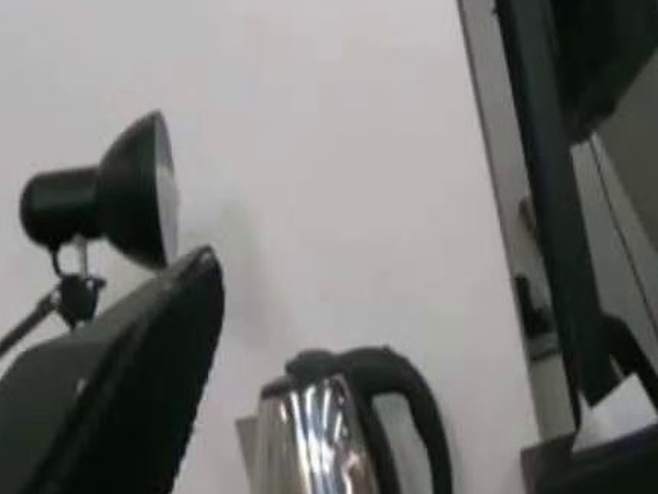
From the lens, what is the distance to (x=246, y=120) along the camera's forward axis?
893 millimetres

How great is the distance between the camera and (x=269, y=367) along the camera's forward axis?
0.887 m

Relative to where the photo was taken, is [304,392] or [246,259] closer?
[304,392]

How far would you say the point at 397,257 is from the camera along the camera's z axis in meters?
0.854

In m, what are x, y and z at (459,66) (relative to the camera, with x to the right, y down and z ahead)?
(0.153, -0.157, 0.839)

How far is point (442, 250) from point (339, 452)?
21.6cm

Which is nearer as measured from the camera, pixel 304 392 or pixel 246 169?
pixel 304 392

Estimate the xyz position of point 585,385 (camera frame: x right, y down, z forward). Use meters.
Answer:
(0.334, 0.137, 0.927)

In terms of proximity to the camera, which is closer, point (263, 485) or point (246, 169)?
point (263, 485)

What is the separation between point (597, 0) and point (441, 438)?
0.428 metres

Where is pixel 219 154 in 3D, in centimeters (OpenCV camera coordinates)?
(-12.4, -8.2, 90.0)

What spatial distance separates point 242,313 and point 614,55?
0.493m

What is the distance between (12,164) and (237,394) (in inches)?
13.52

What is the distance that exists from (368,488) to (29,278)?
466 millimetres

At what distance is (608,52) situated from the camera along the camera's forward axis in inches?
32.74

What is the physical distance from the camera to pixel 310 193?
0.876m

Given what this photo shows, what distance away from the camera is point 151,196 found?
0.685m

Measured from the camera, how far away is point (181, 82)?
91.1 centimetres

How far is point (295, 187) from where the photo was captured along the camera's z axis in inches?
34.64

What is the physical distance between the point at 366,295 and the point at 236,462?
209mm

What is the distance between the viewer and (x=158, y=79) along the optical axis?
3.008ft
